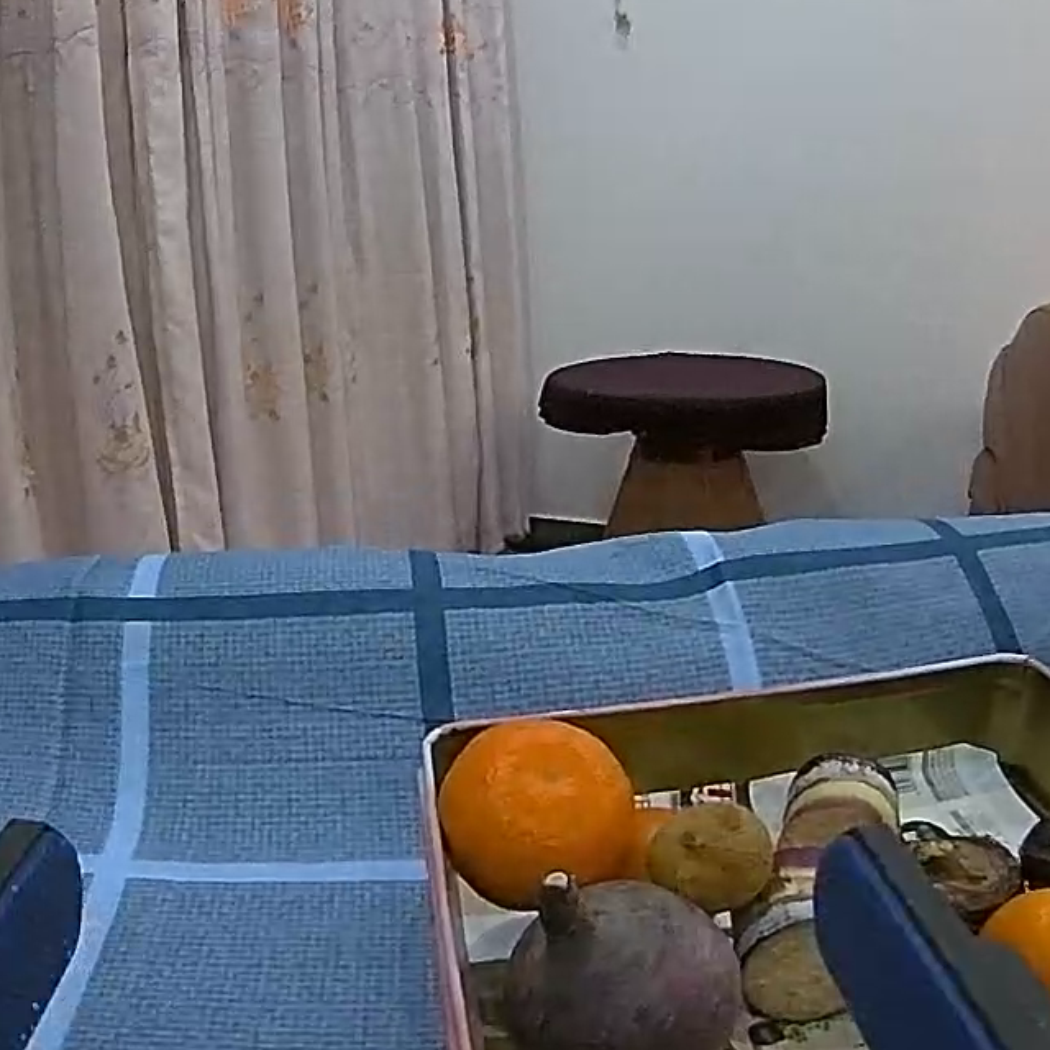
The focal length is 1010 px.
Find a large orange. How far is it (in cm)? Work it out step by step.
Pixel: (535, 799)
Endpoints: (445, 838), (627, 777)
Span in the image = √((627 − 445)² + (838 − 777)²) = 192 px
Actual span ≈ 4.4 cm
Distance from the camera = focal length × actual span / span in the image = 1010 × 4.4 / 192 = 23.1 cm
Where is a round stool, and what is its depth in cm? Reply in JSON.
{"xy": [691, 414], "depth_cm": 194.7}
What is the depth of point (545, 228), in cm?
254.8
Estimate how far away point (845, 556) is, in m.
0.356
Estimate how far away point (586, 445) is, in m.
2.640
